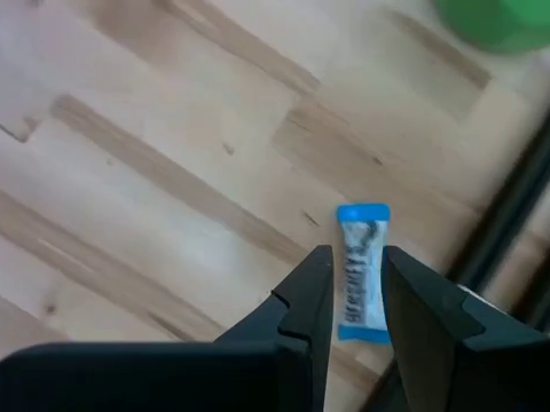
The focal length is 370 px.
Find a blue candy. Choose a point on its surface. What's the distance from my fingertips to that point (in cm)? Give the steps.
Where the fingertips would meet: pixel (367, 266), depth ≈ 10.9 cm
Blue candy: pixel (361, 272), depth ≈ 23.8 cm
Ahead = object depth - fingertip depth = 23.8 - 10.9 = 12.9 cm
Right of the fingertips ≈ 0.9 cm
Down from the fingertips ≈ 2.6 cm
Total distance = sqrt(ahead^2 + right^2 + down^2) = sqrt(12.9^2 + 0.9^2 + 2.6^2) = 13.2 cm
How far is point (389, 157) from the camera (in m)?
0.26
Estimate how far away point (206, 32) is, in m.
0.25
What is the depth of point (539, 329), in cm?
24.5
